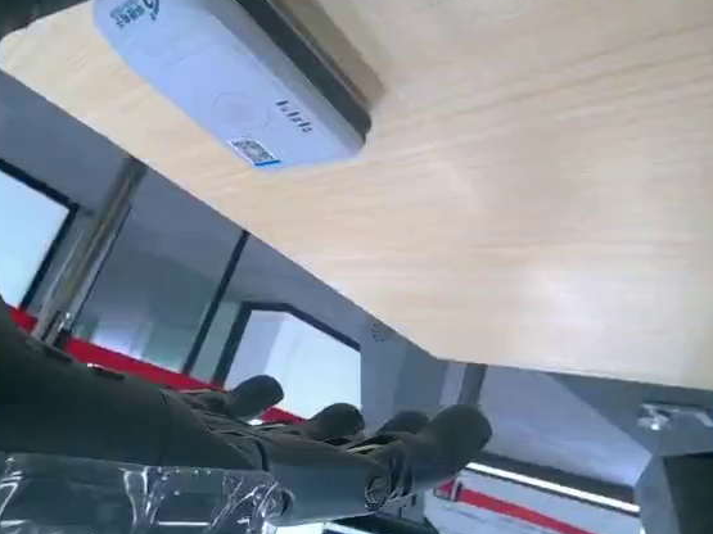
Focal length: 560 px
The white sensor at column 229, row 67 sits 246 mm from the camera.
Of the surface at column 689, row 10 and the surface at column 429, row 322, the shallower in depth is the surface at column 689, row 10.
The surface at column 168, row 21 sits 231 mm from the camera.
The z-distance from the camera to the surface at column 600, row 180 is 276 mm.
The surface at column 429, row 322 lies at a distance from the white sensor at column 229, row 67 of about 388 mm.
A string stretched from the surface at column 666, row 372 to the surface at column 168, row 21 would measure 469 mm.
